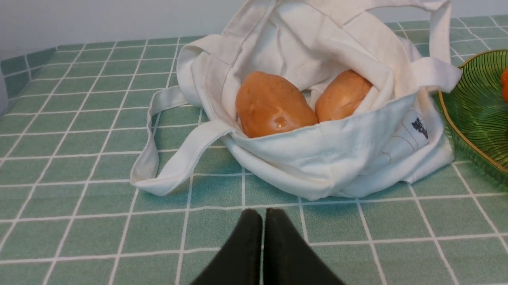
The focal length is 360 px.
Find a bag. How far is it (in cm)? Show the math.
Pixel: (304, 40)
Endpoints: (152, 100), (431, 100)
Apparent size = 431 − 152 = 279 px
Actual size ≈ 28.4 cm
Distance = focal length × actual size / apparent size = 360 × 28.4 / 279 = 36.6 cm
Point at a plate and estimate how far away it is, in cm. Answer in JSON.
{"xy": [473, 105], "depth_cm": 37.2}
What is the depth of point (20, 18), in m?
0.513
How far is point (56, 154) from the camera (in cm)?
35.7
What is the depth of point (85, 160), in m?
0.348
